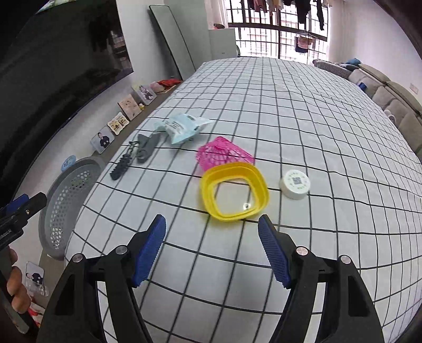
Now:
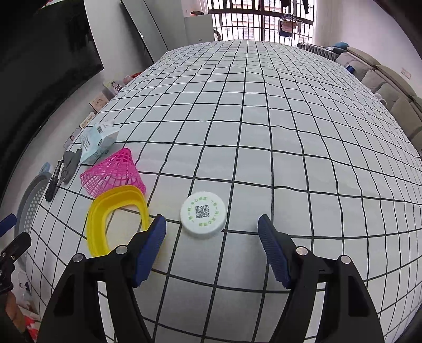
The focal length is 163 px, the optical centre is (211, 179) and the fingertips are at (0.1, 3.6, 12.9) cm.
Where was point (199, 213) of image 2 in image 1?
[295, 181]
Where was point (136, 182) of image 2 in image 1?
[247, 160]
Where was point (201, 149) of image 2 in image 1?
[279, 145]
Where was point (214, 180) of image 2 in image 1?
[295, 164]
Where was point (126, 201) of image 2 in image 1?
[233, 175]
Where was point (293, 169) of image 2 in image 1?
[337, 162]
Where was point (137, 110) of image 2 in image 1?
[208, 110]
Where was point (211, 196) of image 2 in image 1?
[299, 172]
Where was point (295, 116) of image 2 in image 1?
[331, 129]
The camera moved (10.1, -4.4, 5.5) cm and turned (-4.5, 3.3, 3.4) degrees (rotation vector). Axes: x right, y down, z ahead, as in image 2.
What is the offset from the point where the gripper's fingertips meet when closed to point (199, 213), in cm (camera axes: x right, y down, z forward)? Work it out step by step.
Same point in image 1: (295, 181)
Lens distortion: too large to triangulate
Depth by eye ≈ 12.7 cm
Right of the camera = (x − centre x) × depth / focal length = (199 − 211) × 12.7 / 163 = -0.9 cm
Down from the camera = (y − centre y) × depth / focal length = (213 − 179) × 12.7 / 163 = 2.6 cm
Offset = (right, down, depth) − fingertips = (-0.9, 2.6, 12.7) − (0.1, 3.6, 12.9) = (-1.0, -1.0, -0.2) cm
Between the fingers? yes
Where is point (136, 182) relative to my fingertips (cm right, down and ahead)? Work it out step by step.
Same point in image 1: (247, 160)
Lens distortion: too large to triangulate
Depth by eye ≈ 13.9 cm
Right of the camera ≈ -6.9 cm
Down from the camera ≈ 0.2 cm
Offset = (right, down, depth) − fingertips = (-6.9, 0.2, 13.9) − (0.1, 3.6, 12.9) = (-7.0, -3.4, 1.0) cm
Between the fingers? no
